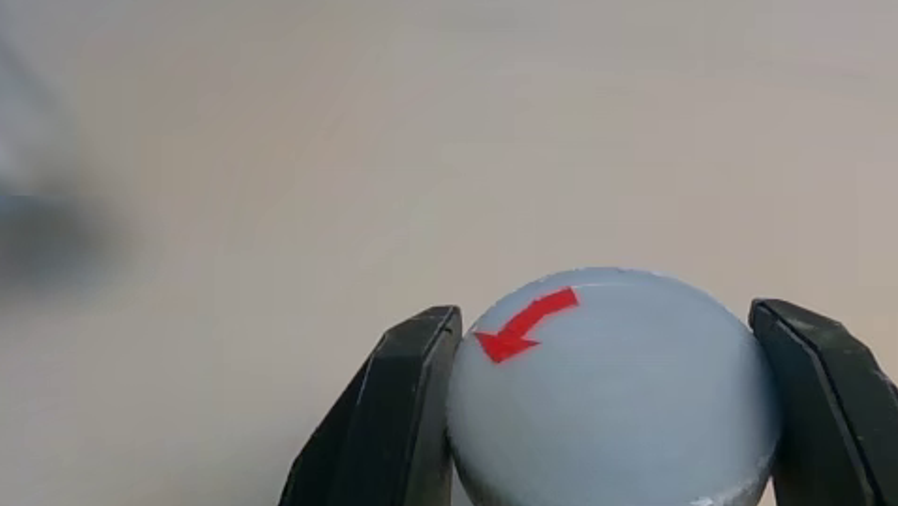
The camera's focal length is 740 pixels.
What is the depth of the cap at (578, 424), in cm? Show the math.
Real size ≈ 4.9 cm
Edges: (449, 442), (773, 399)
Size in pixels = sqrt((773 - 449)^2 + (442 - 399)^2) = 327 px
Depth = focal length * real size / size in pixels = 740 * 4.9 / 327 = 11.1 cm
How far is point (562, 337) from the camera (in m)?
0.118
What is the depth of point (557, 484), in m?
0.100
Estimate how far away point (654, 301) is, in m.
0.124
